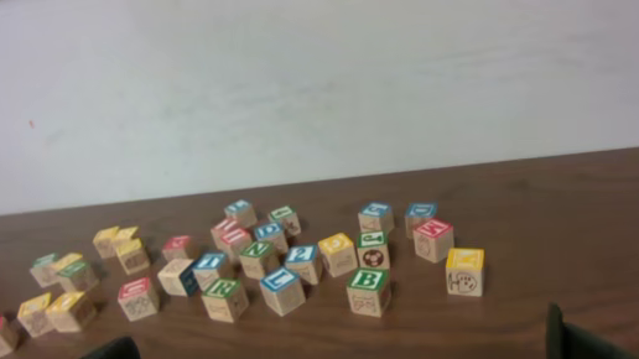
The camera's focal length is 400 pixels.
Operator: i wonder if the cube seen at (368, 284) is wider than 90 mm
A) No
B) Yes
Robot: A) No
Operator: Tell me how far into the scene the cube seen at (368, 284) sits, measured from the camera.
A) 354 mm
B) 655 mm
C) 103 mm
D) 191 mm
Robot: A) 354 mm
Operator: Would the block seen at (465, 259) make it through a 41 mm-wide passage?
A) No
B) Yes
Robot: B) Yes
